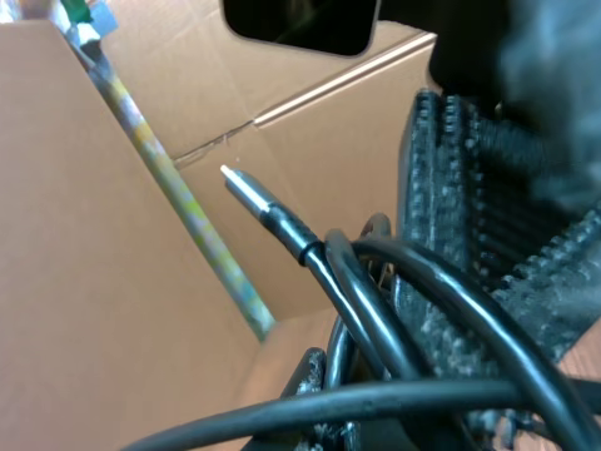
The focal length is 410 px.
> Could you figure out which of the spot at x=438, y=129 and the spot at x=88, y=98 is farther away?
the spot at x=88, y=98
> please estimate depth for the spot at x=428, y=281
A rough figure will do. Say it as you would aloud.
seven centimetres
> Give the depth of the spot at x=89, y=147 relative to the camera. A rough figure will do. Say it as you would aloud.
seventy-two centimetres
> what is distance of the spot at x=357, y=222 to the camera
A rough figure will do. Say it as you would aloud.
eighty centimetres
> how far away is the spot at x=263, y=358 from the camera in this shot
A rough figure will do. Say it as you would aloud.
eighty-nine centimetres
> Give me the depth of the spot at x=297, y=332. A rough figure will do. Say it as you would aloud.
ninety-one centimetres
